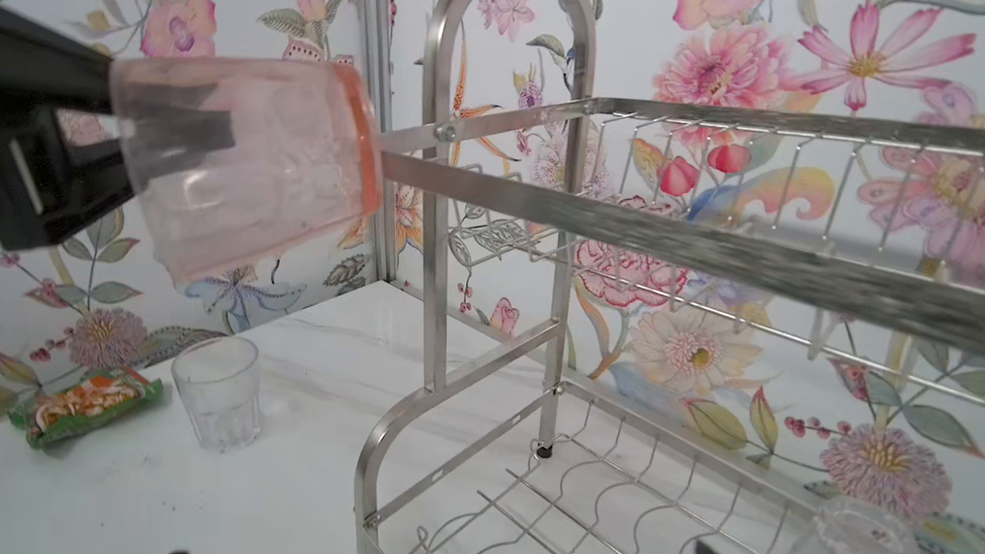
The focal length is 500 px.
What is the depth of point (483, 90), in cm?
69.7
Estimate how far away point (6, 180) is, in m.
0.168
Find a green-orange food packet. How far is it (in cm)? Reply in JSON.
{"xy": [90, 404], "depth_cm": 55.0}
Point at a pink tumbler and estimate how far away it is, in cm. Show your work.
Location: (252, 166)
Edges: (130, 179), (370, 110)
Size in pixels = sqrt((370 - 130)^2 + (179 - 110)^2) = 250 px
Real size: about 8.1 cm
Depth = focal length * real size / size in pixels = 500 * 8.1 / 250 = 16.2 cm
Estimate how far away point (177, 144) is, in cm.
15.4
